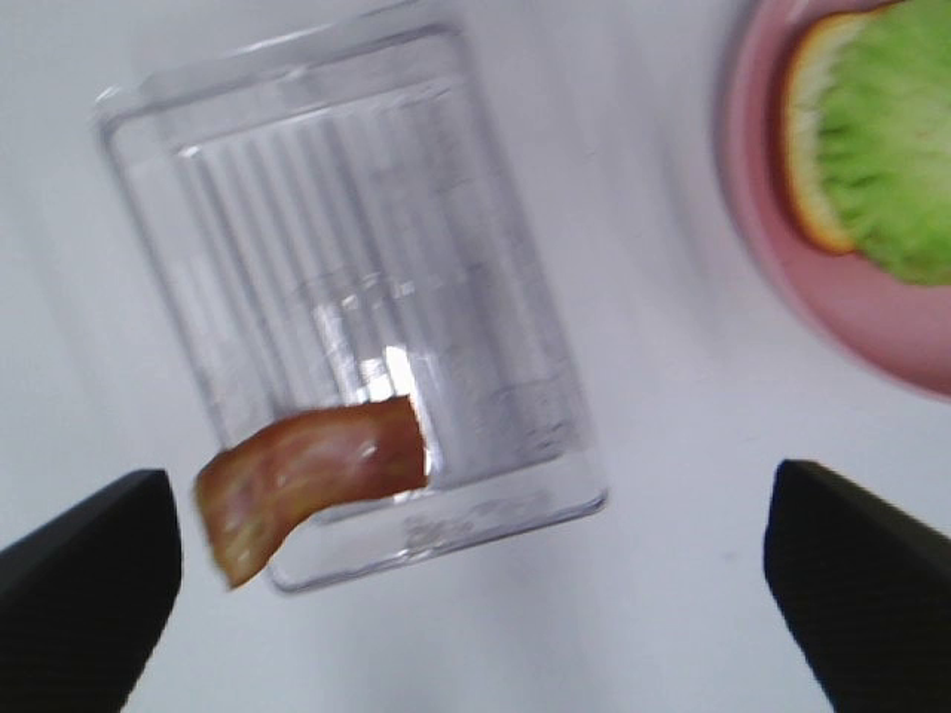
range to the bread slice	28.2 cm
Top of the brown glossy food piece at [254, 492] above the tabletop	7.4 cm
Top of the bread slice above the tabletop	2.8 cm
